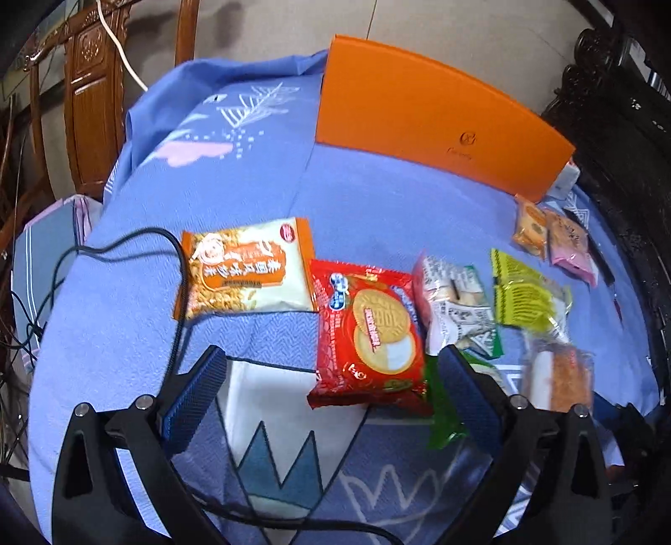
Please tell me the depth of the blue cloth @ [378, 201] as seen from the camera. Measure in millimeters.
208 millimeters.

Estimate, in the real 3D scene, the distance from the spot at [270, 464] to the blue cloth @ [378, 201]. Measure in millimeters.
199 millimeters.

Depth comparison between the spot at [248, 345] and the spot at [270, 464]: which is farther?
The spot at [248, 345].

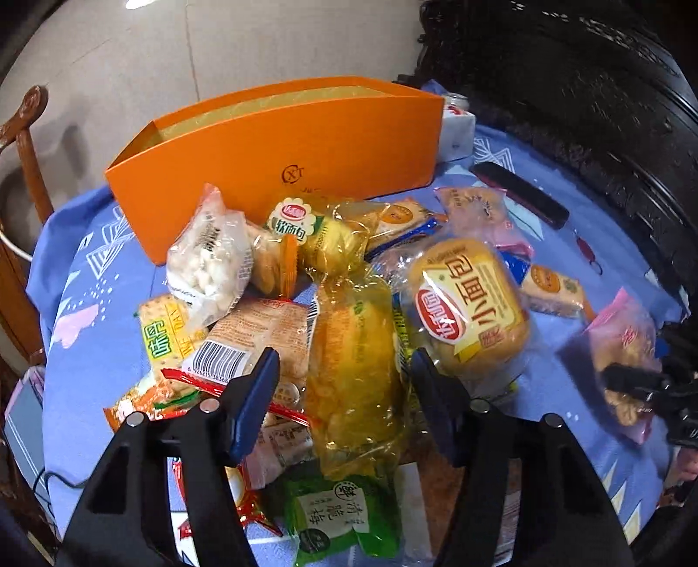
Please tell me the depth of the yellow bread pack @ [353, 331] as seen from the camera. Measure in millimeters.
107 millimeters.

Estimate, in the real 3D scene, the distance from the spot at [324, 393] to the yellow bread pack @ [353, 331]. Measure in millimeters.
28 millimeters.

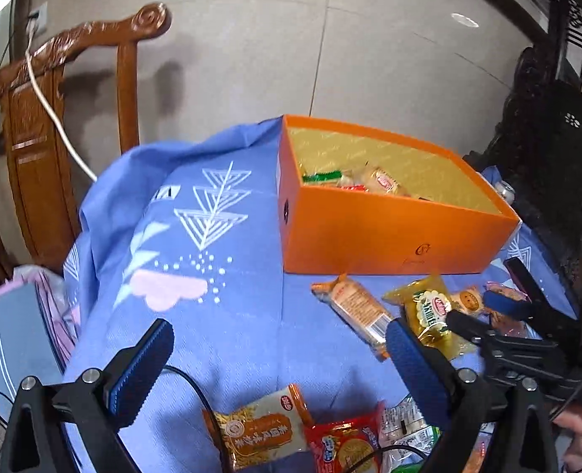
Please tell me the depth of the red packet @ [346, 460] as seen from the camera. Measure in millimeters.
134 millimeters.

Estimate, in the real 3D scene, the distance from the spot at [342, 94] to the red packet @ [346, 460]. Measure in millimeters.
570 millimeters.

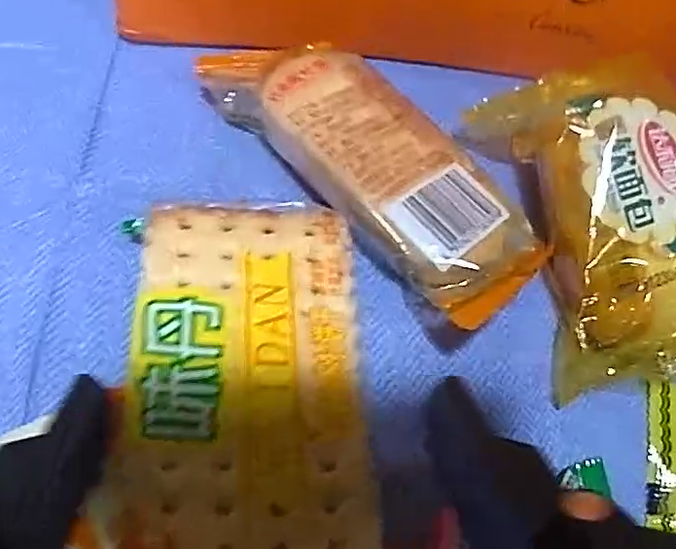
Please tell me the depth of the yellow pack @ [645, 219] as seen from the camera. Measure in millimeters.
144 millimeters.

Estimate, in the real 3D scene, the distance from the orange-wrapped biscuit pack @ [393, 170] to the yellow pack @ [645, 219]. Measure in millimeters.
69 millimeters.

